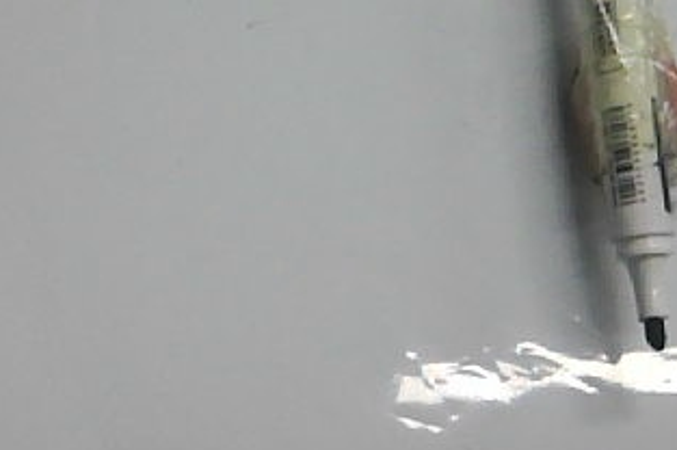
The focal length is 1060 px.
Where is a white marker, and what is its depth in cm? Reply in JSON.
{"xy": [617, 65], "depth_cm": 25.3}
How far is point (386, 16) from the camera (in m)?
0.279
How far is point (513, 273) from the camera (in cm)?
26.9
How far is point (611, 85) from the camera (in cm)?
25.3
